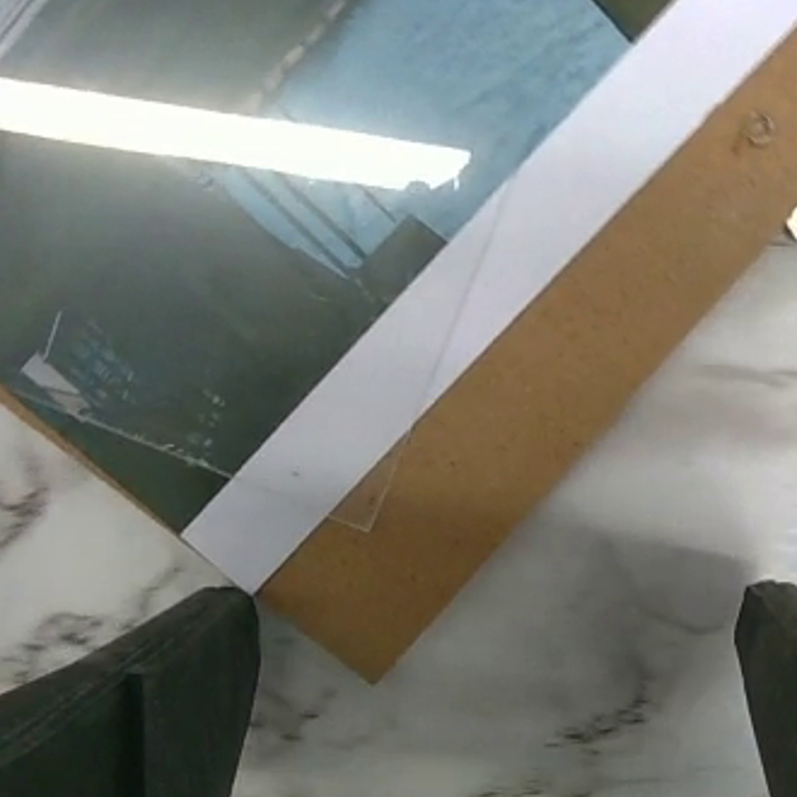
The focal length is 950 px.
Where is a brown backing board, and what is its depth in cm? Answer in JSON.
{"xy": [491, 450], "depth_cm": 14.5}
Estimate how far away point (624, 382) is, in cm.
14.3
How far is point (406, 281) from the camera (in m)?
0.14
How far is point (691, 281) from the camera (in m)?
0.14
